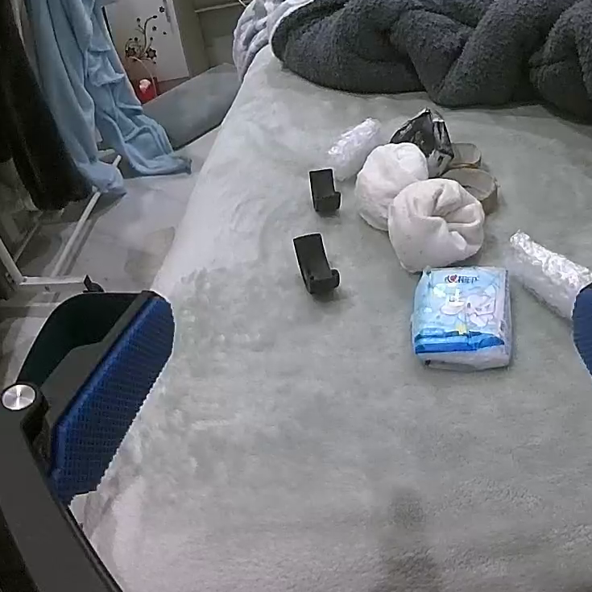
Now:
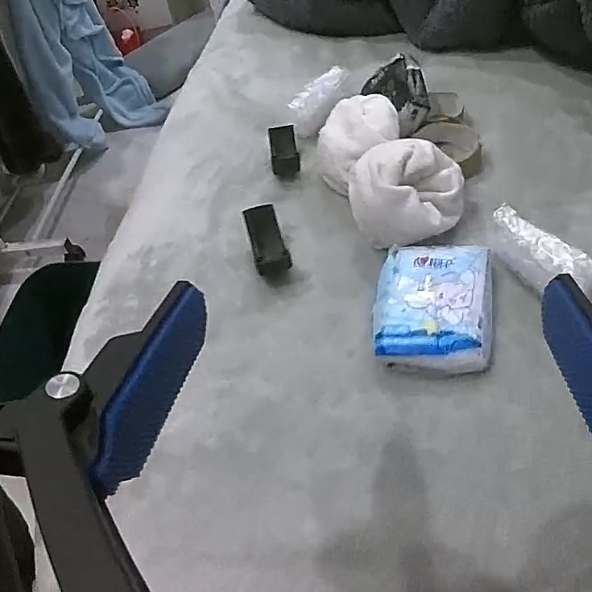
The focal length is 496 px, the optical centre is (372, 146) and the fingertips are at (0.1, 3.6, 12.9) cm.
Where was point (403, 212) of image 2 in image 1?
[435, 239]
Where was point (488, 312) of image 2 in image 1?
[508, 320]
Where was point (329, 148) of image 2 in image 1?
[368, 188]
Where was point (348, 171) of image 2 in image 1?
[386, 207]
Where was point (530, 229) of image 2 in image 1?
[542, 251]
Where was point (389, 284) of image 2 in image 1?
[425, 297]
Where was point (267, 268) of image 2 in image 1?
[316, 287]
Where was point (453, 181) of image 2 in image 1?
[476, 215]
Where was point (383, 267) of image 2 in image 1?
[419, 285]
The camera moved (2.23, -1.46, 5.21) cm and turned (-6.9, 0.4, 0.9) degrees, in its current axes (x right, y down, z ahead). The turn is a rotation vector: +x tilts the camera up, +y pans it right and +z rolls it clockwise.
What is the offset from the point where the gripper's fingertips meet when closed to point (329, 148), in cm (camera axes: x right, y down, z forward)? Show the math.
Match in image 1: (368, 188)
Lens distortion: small
Without the rotation = (368, 188) rotated by (6.9, -0.4, -0.9) degrees = (365, 128)
Disparity in x = 365 - 329 = 36 px
Pixels from centre = 365 - 372 = -7 px
Depth = (focal length · move right - pixels from centre · move ahead) / disparity = (496 · 2.23 - (-7) · 5.21) / 36 = (1106.08 - (-36.47)) / 36 = 1142.55 / 36 = 31.7 cm
Right of the camera = (x - centre x) · depth / focal length = (329 - 372) · 31.7 / 496 = -2.7 cm
Down from the camera = (y - centre y) · depth / focal length = (148 - 146) · 31.7 / 496 = 0.1 cm
Offset = (right, down, depth) - fingertips = (-2.7, 0.1, 31.7) - (0.1, 3.6, 12.9) = (-2.8, -3.5, 18.8) cm
Between the fingers? no
